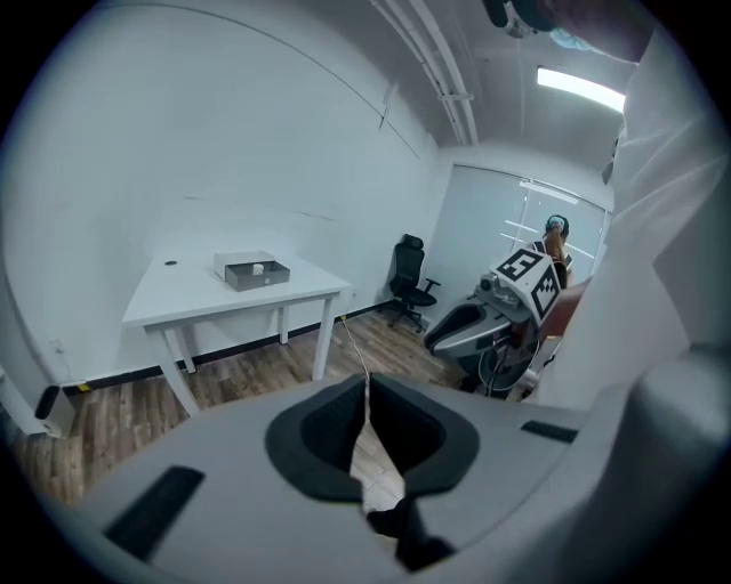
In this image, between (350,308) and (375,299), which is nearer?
(350,308)

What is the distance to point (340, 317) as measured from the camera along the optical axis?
1.899 meters

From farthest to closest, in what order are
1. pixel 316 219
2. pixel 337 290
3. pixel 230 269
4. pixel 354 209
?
pixel 354 209 → pixel 316 219 → pixel 337 290 → pixel 230 269

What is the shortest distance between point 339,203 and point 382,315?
5.058 ft

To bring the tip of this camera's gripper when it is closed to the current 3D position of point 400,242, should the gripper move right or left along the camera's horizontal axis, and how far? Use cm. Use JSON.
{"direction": "right", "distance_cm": 43.6}

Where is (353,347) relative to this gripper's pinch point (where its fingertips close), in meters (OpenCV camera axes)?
(-0.142, 0.476, 1.439)

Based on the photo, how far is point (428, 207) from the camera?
2.363 meters

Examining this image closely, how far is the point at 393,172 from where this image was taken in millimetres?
1602

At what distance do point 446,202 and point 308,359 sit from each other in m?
2.625

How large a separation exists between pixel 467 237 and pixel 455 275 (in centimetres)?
55.5

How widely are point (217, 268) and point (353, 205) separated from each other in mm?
1176

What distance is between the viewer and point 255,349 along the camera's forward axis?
115.0 centimetres

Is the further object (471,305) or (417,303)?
(417,303)

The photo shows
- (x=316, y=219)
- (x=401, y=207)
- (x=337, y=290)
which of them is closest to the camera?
(x=337, y=290)

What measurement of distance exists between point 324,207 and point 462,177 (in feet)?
6.948

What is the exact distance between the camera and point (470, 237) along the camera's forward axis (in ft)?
6.870

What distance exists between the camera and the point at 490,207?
1868 millimetres

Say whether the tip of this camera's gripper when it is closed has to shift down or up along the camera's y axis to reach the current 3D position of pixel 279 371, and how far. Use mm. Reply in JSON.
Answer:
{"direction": "down", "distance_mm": 513}

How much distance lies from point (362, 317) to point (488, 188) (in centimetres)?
243.6

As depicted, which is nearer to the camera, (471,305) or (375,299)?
(471,305)

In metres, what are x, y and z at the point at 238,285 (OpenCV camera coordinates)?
(-0.435, -0.017, 0.496)

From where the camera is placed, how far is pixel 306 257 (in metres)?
1.257

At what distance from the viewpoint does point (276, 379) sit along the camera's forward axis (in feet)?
3.254

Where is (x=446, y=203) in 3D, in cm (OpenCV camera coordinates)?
(114.1, -127.7, 222.3)

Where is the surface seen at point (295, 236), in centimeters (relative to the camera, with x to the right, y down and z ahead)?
(-50.7, -37.9, 111.6)

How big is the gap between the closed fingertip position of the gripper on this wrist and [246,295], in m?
0.564

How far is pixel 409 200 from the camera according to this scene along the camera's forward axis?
204.7 centimetres
